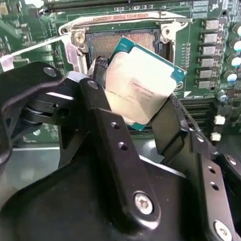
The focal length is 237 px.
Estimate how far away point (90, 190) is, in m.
0.069
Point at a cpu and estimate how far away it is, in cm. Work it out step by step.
Position in the image: (141, 86)
Endpoints: (107, 67), (165, 100)
Apparent size = √((165 - 107)² + (100 - 67)²) = 67 px
Actual size ≈ 4.4 cm
Depth = focal length · actual size / apparent size = 237 · 4.4 / 67 = 15.6 cm
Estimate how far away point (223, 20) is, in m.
0.182
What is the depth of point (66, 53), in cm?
18.8
